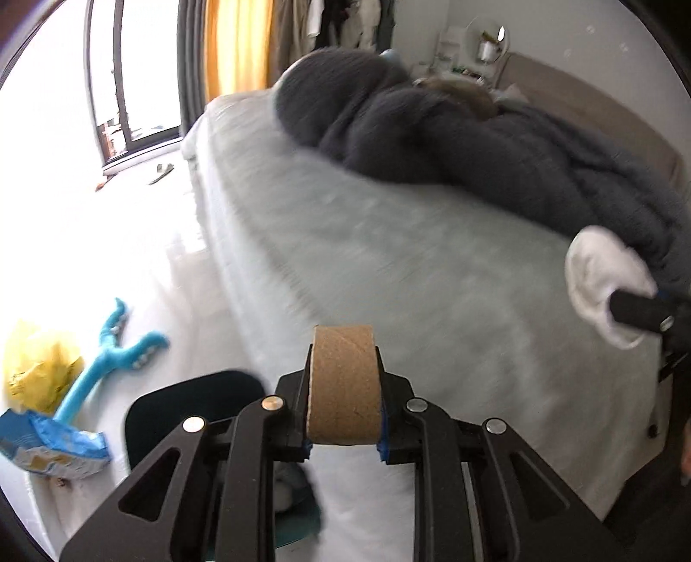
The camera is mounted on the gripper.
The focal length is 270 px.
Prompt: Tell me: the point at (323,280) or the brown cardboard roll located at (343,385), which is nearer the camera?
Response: the brown cardboard roll located at (343,385)

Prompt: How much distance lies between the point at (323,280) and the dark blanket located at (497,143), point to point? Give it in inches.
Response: about 11.7 inches

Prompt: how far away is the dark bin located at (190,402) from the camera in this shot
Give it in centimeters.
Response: about 26.4 centimeters

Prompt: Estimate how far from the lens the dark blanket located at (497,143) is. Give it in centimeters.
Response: about 27.1 centimeters

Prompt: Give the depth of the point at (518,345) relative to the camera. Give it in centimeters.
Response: about 15.2 centimeters

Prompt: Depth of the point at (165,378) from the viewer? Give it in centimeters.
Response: about 52.2 centimeters

